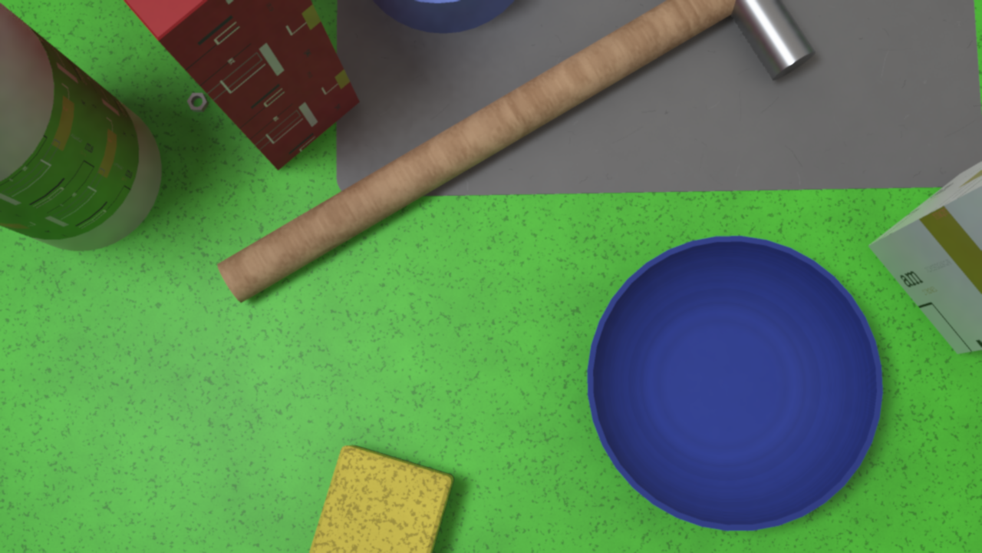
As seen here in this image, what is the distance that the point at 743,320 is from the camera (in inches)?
25.22

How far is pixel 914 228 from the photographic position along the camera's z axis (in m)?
0.576

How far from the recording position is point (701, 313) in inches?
25.26

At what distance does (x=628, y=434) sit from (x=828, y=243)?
0.153 meters

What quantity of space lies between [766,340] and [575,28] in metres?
0.203

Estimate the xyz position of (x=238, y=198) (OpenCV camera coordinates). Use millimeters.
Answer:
(-140, -43, 660)

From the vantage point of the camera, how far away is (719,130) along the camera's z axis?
0.658 metres

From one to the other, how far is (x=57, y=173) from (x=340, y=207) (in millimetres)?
150

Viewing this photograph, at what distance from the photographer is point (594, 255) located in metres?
0.651

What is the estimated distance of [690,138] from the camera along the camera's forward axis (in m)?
0.658

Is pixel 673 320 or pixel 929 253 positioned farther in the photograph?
pixel 673 320

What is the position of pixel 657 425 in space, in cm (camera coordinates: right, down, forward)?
(8.9, 7.9, 63.4)

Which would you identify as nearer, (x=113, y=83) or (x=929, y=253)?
(x=929, y=253)

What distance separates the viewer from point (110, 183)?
0.593 meters

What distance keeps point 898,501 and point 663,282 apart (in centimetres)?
17.1

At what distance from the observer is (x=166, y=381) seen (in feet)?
2.126

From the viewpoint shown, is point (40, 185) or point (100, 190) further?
point (100, 190)
